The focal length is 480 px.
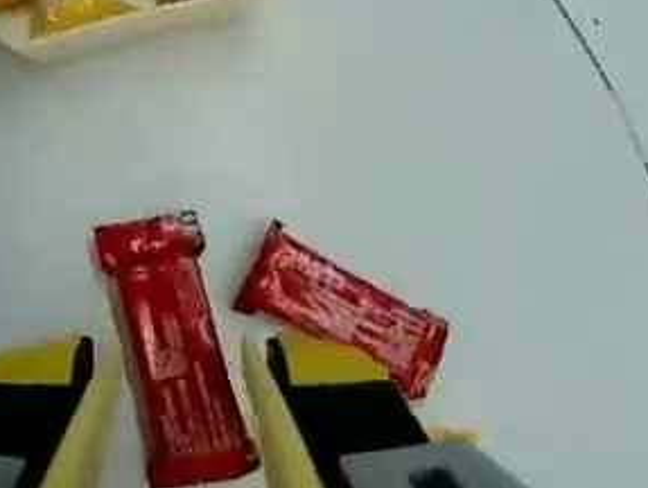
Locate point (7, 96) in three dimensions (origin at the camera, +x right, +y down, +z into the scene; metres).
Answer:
(-0.128, -0.057, 0.156)

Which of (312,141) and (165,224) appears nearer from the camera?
(165,224)

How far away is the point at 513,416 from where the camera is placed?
19.8 cm

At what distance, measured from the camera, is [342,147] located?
20.4 centimetres

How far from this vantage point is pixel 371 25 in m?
0.235

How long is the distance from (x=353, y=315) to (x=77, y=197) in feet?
0.360

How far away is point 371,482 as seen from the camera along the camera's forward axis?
65 millimetres

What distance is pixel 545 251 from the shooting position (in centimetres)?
23.0

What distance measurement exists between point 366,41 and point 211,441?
0.198 m

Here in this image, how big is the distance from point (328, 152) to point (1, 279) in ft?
0.459

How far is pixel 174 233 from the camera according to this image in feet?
0.455

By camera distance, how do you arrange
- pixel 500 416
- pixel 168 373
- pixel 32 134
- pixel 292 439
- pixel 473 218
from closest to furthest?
pixel 292 439 < pixel 168 373 < pixel 32 134 < pixel 500 416 < pixel 473 218

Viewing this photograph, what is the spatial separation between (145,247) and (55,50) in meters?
0.090

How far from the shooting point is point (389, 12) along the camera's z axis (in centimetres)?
24.4

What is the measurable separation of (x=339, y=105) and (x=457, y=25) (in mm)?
113

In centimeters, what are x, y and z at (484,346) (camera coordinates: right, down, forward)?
(7.3, 4.8, 20.2)

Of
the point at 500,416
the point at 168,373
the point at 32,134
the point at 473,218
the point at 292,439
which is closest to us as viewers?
the point at 292,439

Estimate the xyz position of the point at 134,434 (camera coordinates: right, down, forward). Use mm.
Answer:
(-58, 68, 144)

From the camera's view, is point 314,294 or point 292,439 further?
point 314,294

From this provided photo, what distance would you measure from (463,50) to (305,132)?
0.124 metres

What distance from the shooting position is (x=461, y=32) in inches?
10.24

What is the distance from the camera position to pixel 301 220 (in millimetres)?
187

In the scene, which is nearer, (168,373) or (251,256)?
(168,373)
